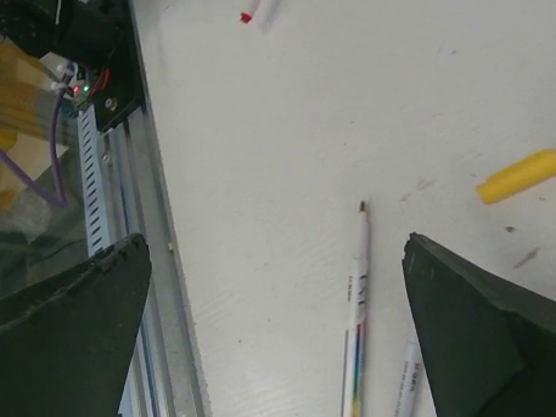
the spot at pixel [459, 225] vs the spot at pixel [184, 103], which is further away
the spot at pixel [184, 103]
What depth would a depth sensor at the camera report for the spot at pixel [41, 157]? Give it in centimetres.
58.9 cm
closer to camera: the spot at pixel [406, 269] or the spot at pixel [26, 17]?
the spot at pixel [406, 269]
